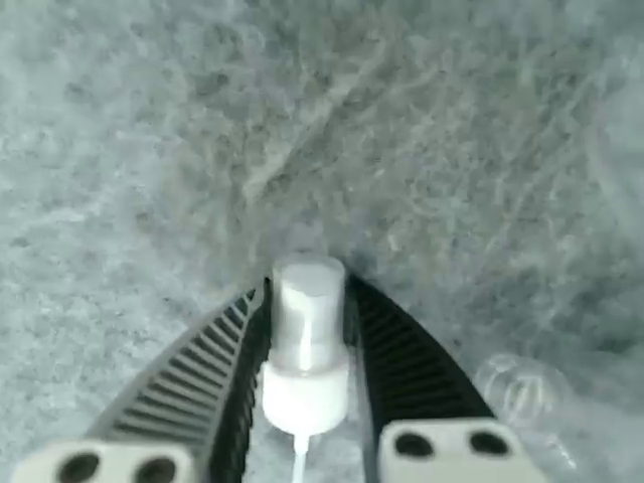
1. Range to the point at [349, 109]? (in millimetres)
99 mm.
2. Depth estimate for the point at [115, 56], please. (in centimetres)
The depth is 9.7 cm.
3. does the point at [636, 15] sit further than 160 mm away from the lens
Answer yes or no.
no
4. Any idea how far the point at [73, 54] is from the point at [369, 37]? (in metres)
Approximately 0.063 m.
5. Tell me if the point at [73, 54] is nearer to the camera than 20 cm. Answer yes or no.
yes
